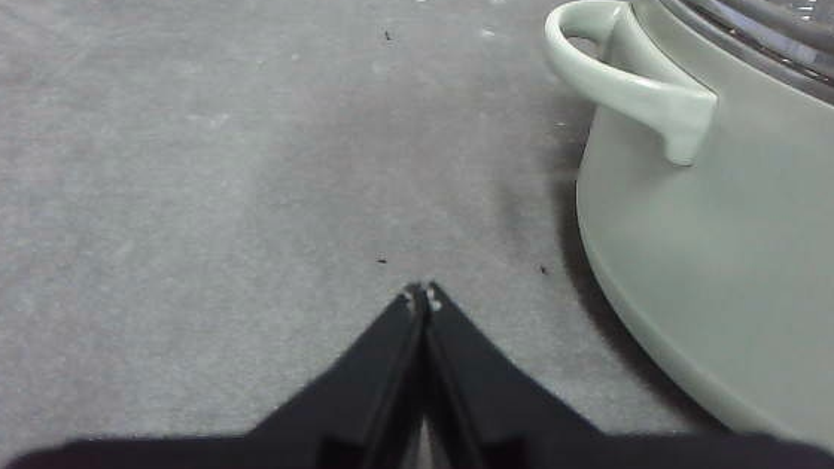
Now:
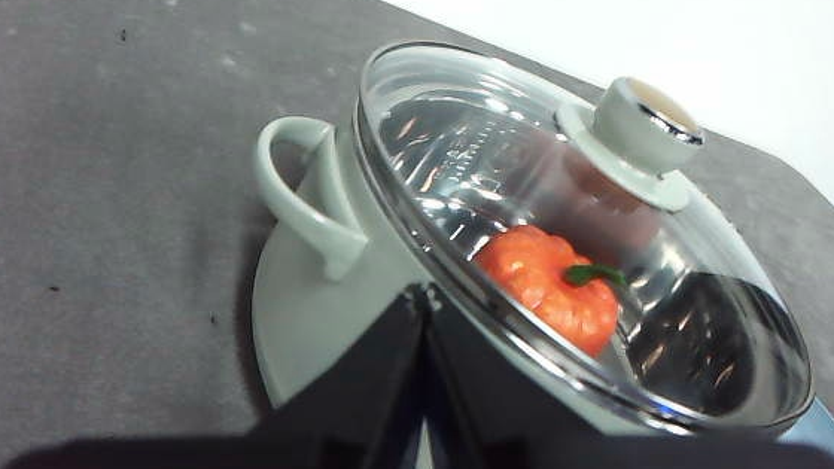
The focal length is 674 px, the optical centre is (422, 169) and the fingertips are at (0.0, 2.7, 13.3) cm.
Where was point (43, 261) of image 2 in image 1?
[367, 238]
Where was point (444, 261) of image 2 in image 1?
out of view
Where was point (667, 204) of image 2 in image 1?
out of view
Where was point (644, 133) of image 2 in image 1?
out of view
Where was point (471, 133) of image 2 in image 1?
out of view
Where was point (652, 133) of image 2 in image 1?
out of view
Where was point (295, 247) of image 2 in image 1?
[618, 144]
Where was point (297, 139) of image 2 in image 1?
[587, 28]
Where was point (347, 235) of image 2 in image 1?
[687, 96]
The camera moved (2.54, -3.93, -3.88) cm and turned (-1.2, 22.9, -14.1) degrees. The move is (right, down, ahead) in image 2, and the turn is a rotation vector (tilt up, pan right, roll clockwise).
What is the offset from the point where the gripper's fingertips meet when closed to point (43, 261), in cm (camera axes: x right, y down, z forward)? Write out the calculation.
In image 1: (367, 238)
Lens distortion: small
Corrected for the turn = (367, 238) rotated by (1.2, -22.9, 14.1) degrees = (57, 178)
Parallax in y = 178 - 261 = -83 px
Pixels from centre = 178 - 169 = 9 px
Depth = (focal length · move down - pixels from centre · move ahead) / parallax = (674 · (-3.93) - 9 · (-3.88)) / (-83) = (-2648.82 - (-34.92)) / (-83) = -2613.9 / (-83) = 31.5 cm
Right of the camera ≈ -17.5 cm
Down from the camera ≈ 4.3 cm
Offset = (right, down, depth) - fingertips = (-17.5, 4.3, 31.5) - (0.0, 2.7, 13.3) = (-17.5, 1.6, 18.2) cm
Between the fingers? no
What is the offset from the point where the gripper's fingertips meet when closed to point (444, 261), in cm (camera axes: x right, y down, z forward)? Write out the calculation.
In image 1: out of view, so can't triangulate
Depth by eye ≈ 23.0 cm
Right of the camera = (x - centre x) · depth / focal length = (444 - 422) · 23.0 / 674 = 0.8 cm
Down from the camera = (y - centre y) · depth / focal length = (261 - 169) · 23.0 / 674 = 3.1 cm
Offset = (right, down, depth) - fingertips = (0.8, 3.1, 23.0) - (0.0, 2.7, 13.3) = (0.8, 0.4, 9.7) cm
Between the fingers? no
